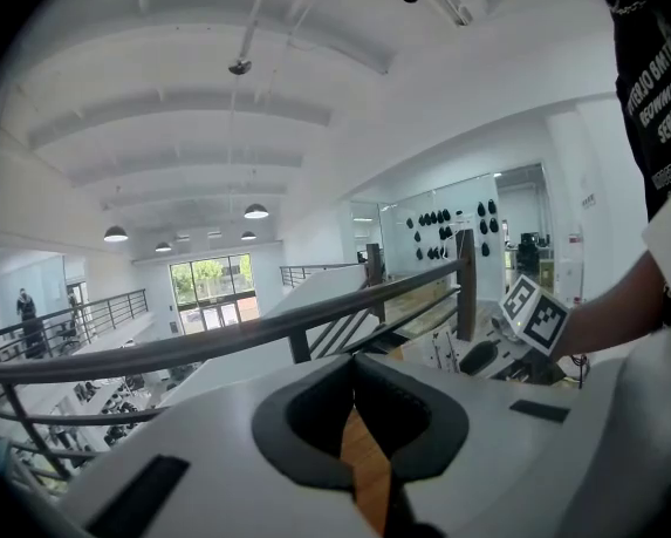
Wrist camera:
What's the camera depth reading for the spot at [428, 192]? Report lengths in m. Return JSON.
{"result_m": 3.44}

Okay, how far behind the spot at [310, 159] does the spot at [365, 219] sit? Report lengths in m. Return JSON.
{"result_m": 0.92}

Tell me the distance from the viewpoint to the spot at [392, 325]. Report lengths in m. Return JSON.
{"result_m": 0.85}

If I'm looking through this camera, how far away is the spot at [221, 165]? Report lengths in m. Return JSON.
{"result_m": 3.48}

